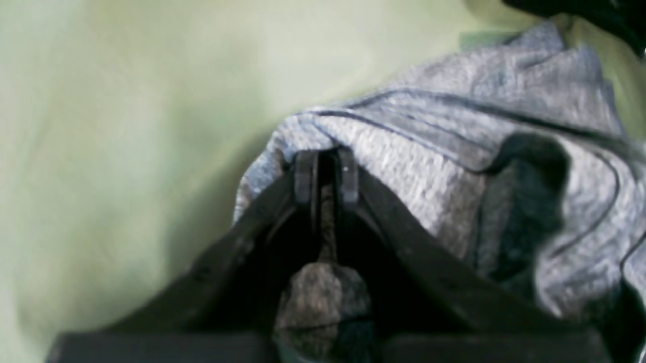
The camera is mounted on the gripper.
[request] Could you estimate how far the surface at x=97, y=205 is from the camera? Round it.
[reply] Roughly 10 centimeters from the viewpoint.
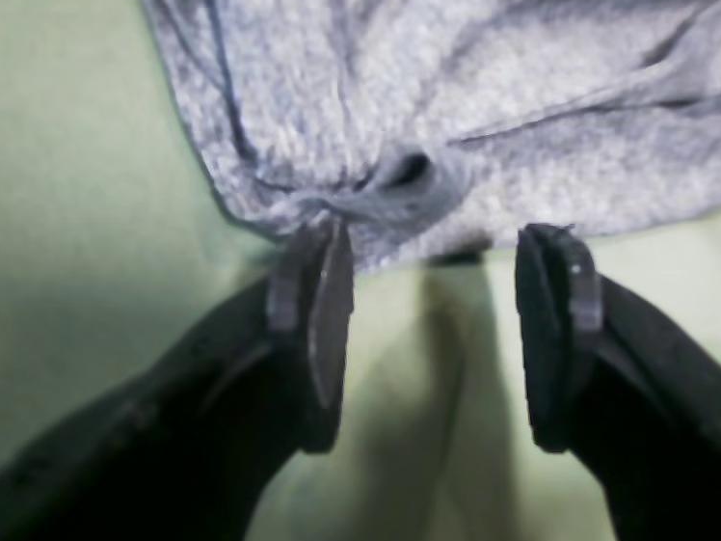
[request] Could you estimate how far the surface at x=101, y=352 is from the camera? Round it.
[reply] Roughly 11 centimeters from the viewpoint.
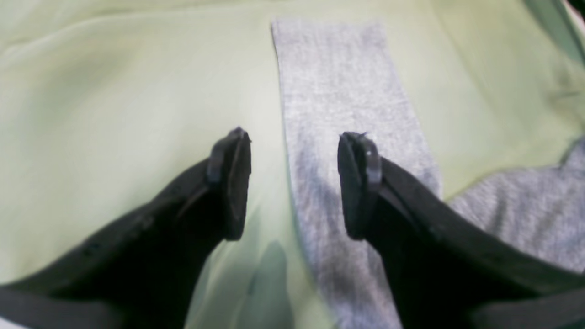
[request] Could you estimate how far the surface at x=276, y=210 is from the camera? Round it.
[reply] Roughly 15 centimeters from the viewpoint.
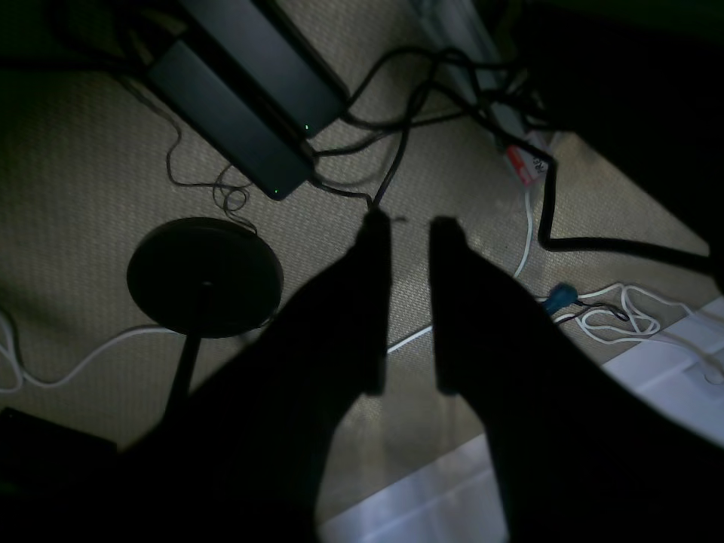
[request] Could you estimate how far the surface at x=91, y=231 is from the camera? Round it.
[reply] Roughly 61 centimeters from the viewpoint.
